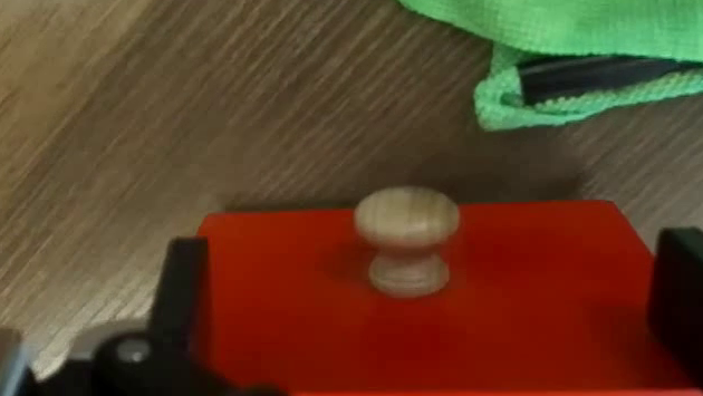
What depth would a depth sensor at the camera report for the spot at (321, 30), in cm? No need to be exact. 23
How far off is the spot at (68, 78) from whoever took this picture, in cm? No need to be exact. 24
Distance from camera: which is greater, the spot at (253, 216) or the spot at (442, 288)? spot at (253, 216)
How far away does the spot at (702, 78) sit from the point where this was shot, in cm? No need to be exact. 21
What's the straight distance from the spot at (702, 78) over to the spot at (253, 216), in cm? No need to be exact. 13
